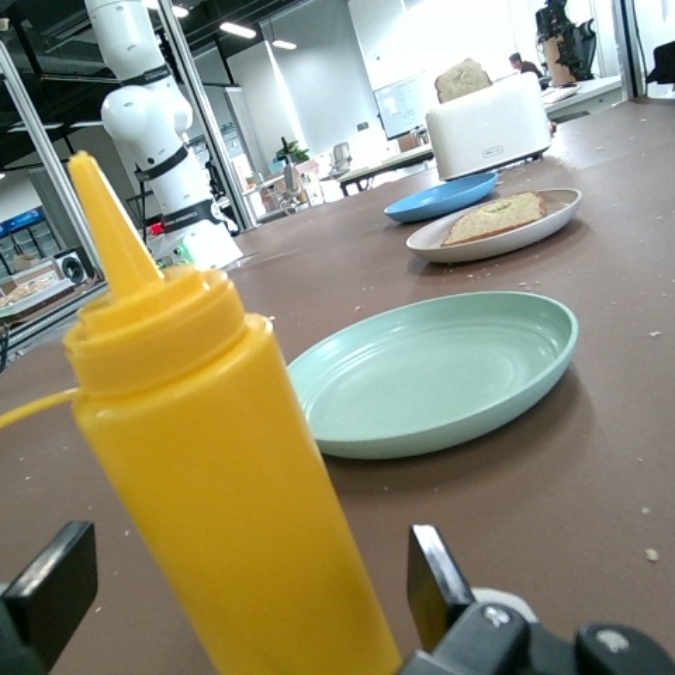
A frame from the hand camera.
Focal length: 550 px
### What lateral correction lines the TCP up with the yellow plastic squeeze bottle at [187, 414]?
Left by 1.0 centimetres

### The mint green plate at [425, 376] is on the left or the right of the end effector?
Right

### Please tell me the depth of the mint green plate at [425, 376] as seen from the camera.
Approx. 36.5 centimetres

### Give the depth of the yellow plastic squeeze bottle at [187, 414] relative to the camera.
Approx. 10.2 centimetres

